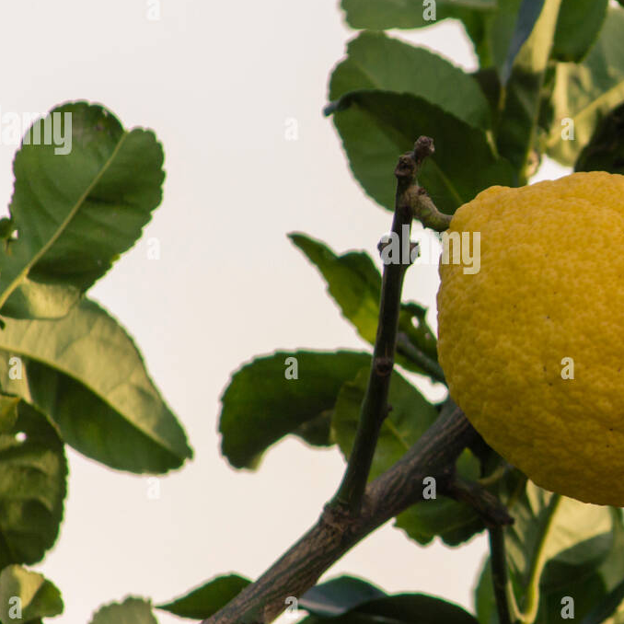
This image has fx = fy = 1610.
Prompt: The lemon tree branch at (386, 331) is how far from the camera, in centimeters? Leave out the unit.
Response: 37.6

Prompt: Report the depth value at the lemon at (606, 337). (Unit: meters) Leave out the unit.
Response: 0.358

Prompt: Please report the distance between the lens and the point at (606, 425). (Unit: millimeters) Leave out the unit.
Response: 362

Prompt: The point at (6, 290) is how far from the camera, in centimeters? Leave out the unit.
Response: 44.6

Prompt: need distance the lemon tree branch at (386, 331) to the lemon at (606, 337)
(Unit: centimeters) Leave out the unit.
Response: 5.3

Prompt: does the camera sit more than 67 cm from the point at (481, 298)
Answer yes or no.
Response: no

